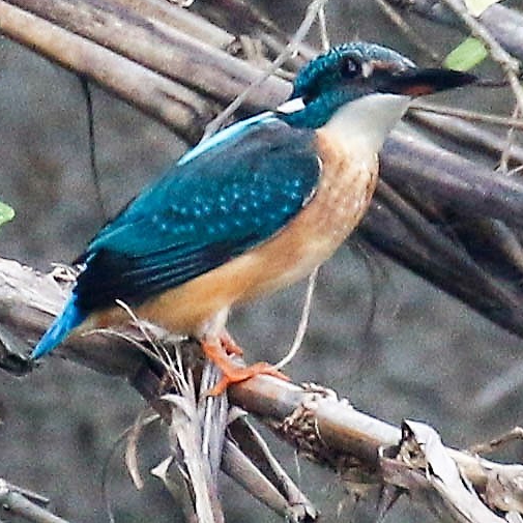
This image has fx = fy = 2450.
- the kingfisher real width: 47 millimetres.
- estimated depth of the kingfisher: 685 millimetres.
